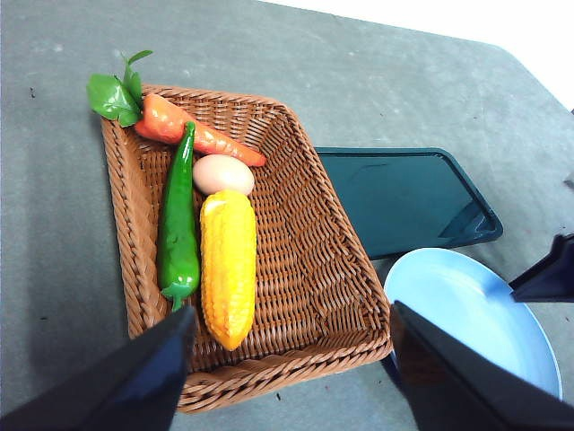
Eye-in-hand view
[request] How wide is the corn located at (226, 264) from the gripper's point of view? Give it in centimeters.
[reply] About 4.3 centimeters, judging by the image.
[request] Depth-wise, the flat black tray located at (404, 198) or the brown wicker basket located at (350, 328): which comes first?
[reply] The nearer one is the brown wicker basket.
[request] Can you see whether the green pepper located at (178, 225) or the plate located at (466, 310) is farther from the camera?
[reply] The plate is further.
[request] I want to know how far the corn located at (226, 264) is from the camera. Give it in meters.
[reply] Around 0.318 meters.
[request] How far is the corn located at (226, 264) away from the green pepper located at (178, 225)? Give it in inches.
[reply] It's about 2.3 inches.
